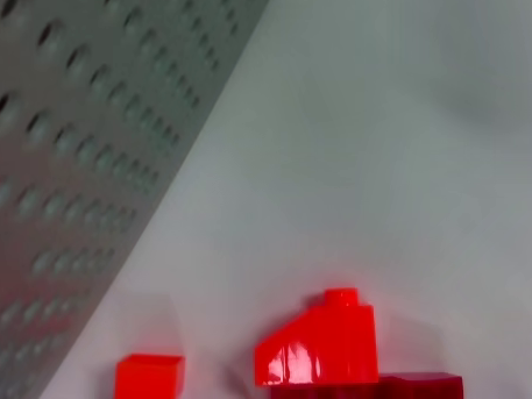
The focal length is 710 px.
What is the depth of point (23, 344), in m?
0.143
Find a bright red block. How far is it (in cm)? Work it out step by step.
Location: (144, 376)
Endpoints: (116, 376), (183, 376)
Apparent size = 183 − 116 = 67 px
Actual size ≈ 1.7 cm
Distance = focal length × actual size / apparent size = 710 × 1.7 / 67 = 18.0 cm
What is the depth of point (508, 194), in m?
0.199
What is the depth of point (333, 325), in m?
0.183
